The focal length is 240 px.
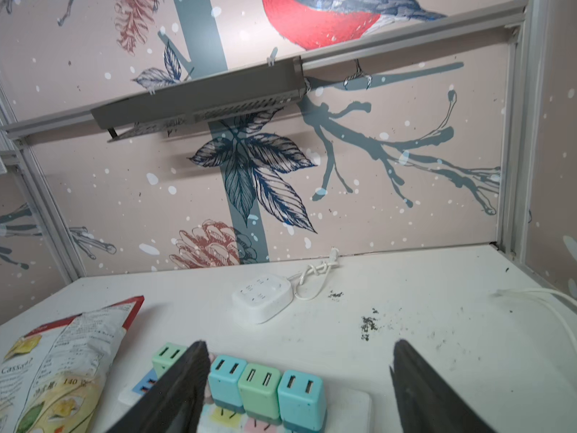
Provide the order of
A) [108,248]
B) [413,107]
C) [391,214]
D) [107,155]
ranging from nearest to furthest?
1. [413,107]
2. [391,214]
3. [107,155]
4. [108,248]

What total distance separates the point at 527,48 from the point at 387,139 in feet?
0.869

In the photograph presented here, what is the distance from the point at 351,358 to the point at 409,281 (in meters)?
0.201

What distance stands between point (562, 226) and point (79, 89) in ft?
3.545

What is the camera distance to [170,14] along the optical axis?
553 mm

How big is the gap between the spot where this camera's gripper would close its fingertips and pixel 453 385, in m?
0.286

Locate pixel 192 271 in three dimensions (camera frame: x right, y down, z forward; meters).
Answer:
(-0.253, 0.137, 0.665)

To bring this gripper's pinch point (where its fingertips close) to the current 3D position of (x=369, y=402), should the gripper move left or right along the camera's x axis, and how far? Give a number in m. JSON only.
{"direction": "right", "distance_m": 0.079}

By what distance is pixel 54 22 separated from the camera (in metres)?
0.602

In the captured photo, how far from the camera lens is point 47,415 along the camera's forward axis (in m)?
0.293

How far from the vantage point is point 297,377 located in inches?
9.21

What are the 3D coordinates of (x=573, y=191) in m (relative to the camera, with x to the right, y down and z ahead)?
(0.454, -0.037, 0.361)

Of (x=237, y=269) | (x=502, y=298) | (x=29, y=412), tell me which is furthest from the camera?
(x=237, y=269)

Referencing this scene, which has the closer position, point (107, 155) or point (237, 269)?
point (237, 269)

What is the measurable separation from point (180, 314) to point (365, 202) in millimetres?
464

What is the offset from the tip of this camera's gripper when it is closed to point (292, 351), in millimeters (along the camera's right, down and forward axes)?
(3, 137, 266)

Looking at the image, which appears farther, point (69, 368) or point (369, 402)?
point (69, 368)

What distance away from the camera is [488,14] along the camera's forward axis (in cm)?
39.5

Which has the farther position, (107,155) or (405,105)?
(107,155)

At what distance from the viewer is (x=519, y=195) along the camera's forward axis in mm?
477

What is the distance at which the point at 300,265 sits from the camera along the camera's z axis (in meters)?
0.587

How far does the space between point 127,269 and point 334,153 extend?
710 millimetres

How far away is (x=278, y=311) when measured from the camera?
1.444ft

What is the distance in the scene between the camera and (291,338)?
1.261 feet

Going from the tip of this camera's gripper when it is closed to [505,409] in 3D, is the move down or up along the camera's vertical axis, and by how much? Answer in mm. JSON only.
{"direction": "down", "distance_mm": 135}

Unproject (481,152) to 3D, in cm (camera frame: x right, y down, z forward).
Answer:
(41.4, -12.7, 49.6)

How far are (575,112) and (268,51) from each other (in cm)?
54.8
